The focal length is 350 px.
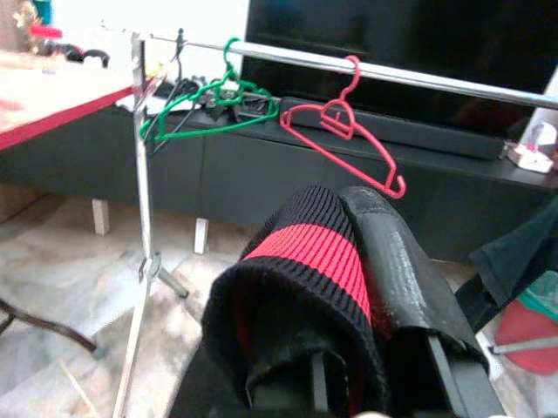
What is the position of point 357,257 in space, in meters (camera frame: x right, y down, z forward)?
(0.014, 0.010, 0.066)

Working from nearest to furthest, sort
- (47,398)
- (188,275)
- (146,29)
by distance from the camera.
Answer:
(146,29)
(47,398)
(188,275)

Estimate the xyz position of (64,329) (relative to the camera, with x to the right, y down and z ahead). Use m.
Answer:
(-0.601, 0.343, 0.973)

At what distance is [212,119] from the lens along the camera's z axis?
3.426 feet

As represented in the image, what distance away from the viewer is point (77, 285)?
3.977ft

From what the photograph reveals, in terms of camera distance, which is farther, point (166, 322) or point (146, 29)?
point (166, 322)

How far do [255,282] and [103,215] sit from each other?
147.7 centimetres

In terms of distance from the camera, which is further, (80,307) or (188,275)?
(188,275)

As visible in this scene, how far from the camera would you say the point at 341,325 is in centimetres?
6.7

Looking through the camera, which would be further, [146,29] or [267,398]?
[146,29]

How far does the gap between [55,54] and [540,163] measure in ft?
5.461

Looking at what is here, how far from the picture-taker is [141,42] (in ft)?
2.230

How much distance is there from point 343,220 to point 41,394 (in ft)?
3.699

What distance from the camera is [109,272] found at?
1299 mm

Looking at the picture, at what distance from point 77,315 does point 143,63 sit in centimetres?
83.4

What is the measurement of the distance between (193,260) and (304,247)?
142.2cm

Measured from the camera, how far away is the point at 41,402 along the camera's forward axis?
34.38 inches

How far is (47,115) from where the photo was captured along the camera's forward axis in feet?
1.607

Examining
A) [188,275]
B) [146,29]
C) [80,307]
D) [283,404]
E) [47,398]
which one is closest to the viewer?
[283,404]

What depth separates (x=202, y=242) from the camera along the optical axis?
54.35 inches

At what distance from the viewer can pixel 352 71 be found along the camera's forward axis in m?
0.680

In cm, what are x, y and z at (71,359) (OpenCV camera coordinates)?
(-58.5, 42.9, 98.3)

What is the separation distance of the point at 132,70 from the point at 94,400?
2.659ft
